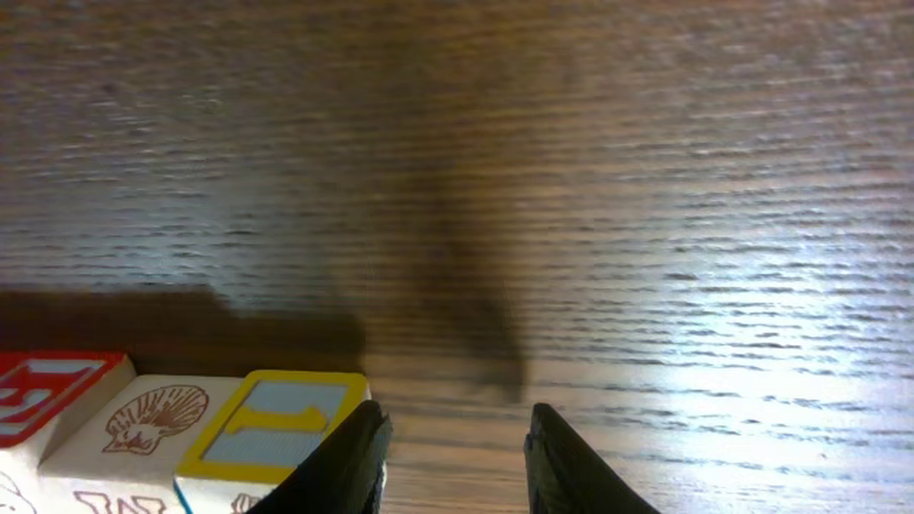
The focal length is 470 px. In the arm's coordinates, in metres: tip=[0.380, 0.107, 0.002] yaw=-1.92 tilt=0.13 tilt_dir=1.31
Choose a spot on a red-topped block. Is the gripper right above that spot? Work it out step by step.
Red-topped block: at (59, 384)
Where the gripper would land: (458, 392)
Gap right in the image ≈ -0.089 m
Gap up in the image ≈ 0.002 m
Image right, in the arm's axes = (cos(yaw), sin(yaw)) = (cos(-1.92), sin(-1.92)) = (-0.342, -0.940)
Image up, in the arm's axes = (-sin(yaw), cos(yaw)) = (0.940, -0.342)
Move = gap right × image right + gap up × image up = -0.089 × (-0.342, -0.940) + 0.002 × (0.940, -0.342) = (0.032, 0.083) m
Target = tip + move = (0.380, 0.107) + (0.032, 0.083) = (0.412, 0.190) m
Length of the move = √(0.032² + 0.083²) = 0.089 m
Lined up (within 0.02 m)? 0.089 ≥ 0.02, so no
